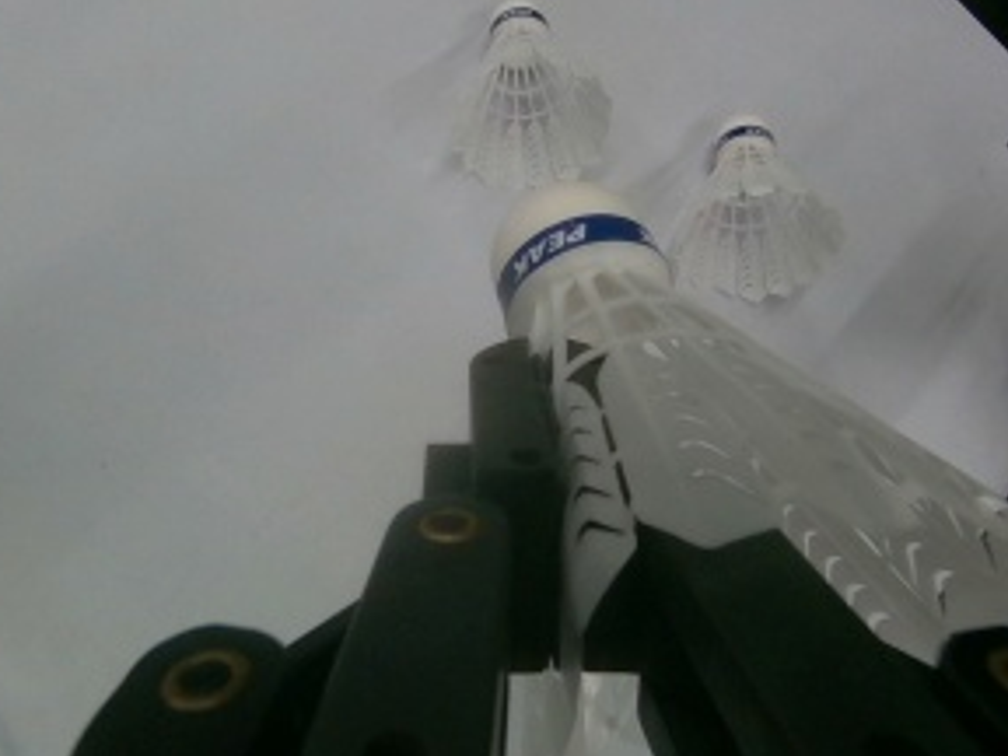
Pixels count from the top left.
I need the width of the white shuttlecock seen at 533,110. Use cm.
5.6 centimetres

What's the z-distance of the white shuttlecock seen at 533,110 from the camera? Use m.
0.309 metres

